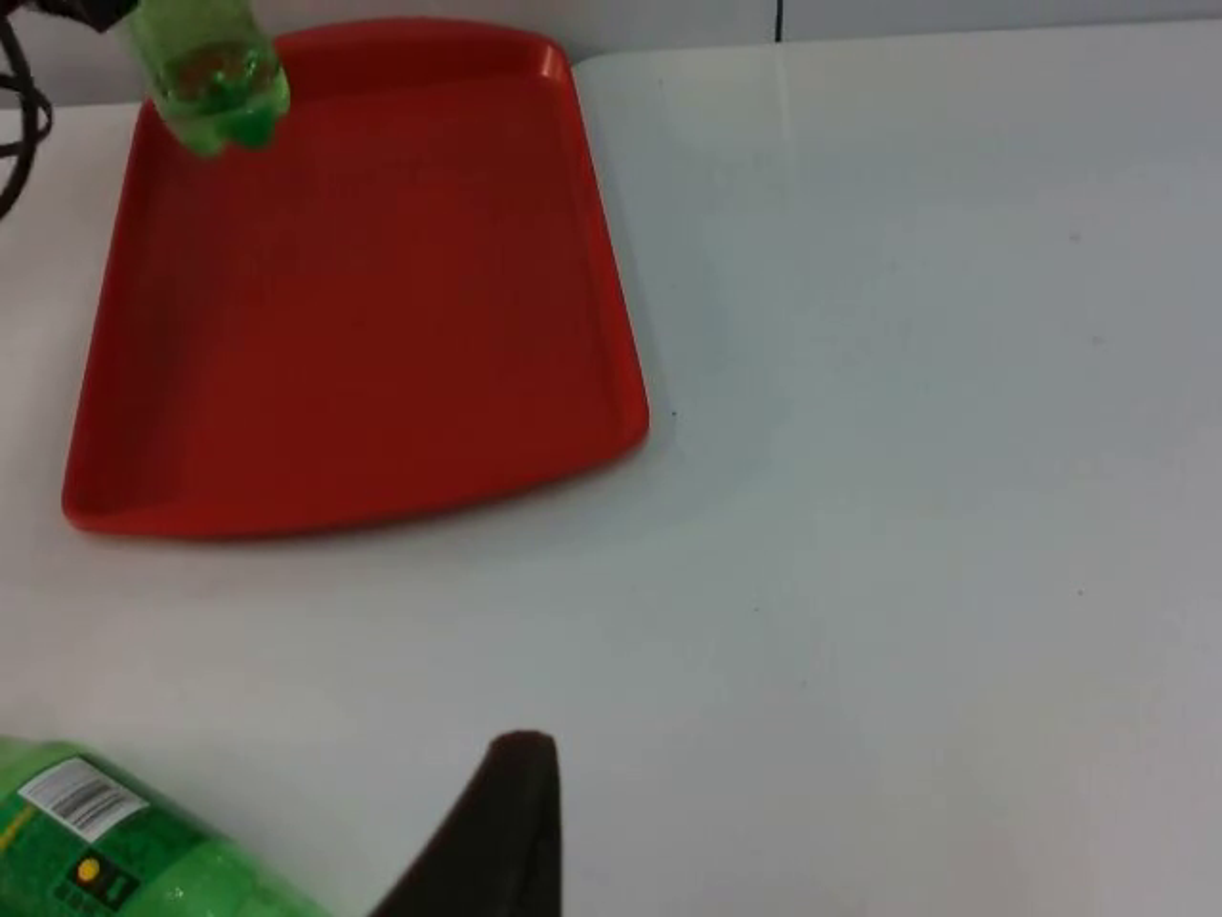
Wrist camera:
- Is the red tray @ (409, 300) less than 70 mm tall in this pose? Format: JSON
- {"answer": true}
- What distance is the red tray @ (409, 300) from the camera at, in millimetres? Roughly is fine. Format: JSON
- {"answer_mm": 587}
